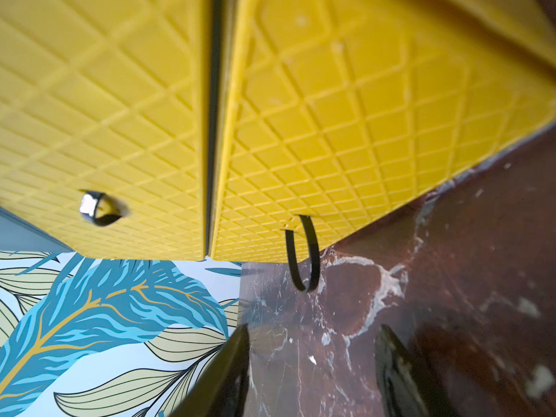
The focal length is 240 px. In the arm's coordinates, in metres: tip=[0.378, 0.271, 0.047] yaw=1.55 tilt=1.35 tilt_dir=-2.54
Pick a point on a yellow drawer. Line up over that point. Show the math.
Yellow drawer: pixel (386, 84)
Spot straight below the gripper: (385, 336)
Gap right in the picture ≈ 0.075 m
Gap up in the picture ≈ 0.042 m
Picture right, in the arm's axes = (cos(yaw), sin(yaw)) = (cos(1.55), sin(1.55)) = (0.021, 1.000)
Picture up, in the arm's axes = (-sin(yaw), cos(yaw)) = (-1.000, 0.021)
Move = gap right × picture right + gap up × picture up = 0.075 × (0.021, 1.000) + 0.042 × (-1.000, 0.021) = (-0.040, 0.076) m
Target = tip + move = (0.378, 0.271) + (-0.040, 0.076) = (0.338, 0.347) m
Length of the move = √((-0.040)² + 0.076²) = 0.086 m
Lined up before the move (within 0.02 m)? 0.086 ≥ 0.02, so no
